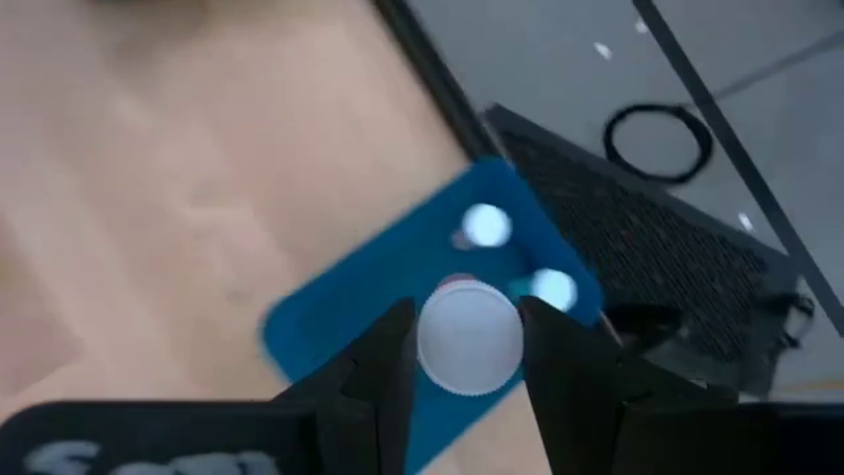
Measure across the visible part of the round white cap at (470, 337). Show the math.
True size ≈ 2.7 cm
Edges: (470, 281), (470, 395)
Apparent size = 395 − 281 = 114 px
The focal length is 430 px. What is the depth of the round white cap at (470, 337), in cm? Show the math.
Depth = focal length × true size ÷ apparent size = 430 × 2.7 ÷ 114 = 10.2 cm
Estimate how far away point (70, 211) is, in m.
0.29
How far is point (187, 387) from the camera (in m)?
0.28
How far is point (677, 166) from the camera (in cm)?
124.0
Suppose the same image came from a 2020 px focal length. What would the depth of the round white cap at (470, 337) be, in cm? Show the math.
Depth = focal length × true size ÷ apparent size = 2020 × 2.7 ÷ 114 = 47.8 cm
